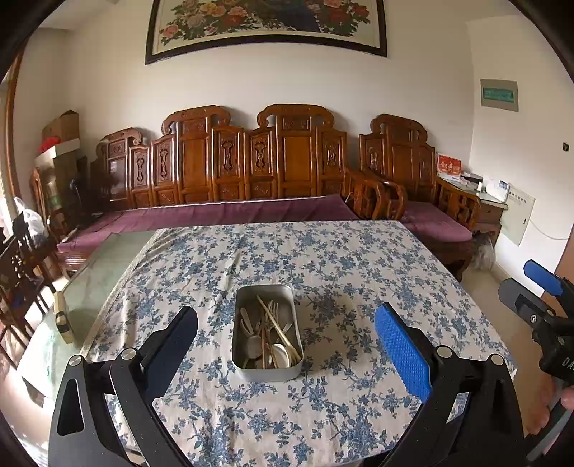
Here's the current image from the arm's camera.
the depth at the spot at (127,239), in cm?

roughly 76.4 centimeters

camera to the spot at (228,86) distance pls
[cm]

roughly 118.9 centimeters

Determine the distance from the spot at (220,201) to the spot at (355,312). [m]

roughly 1.225 meters

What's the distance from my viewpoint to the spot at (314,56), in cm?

roughly 111.2 centimeters

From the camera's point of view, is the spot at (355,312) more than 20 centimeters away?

yes

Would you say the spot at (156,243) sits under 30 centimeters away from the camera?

no

